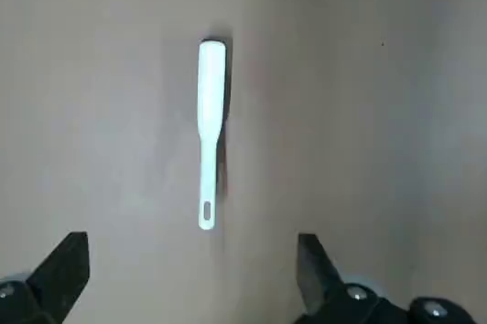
[request] Check whether the brush located at <210, 130> sits less than 73 cm away from the jaw tips. Yes or no?
[reply] yes
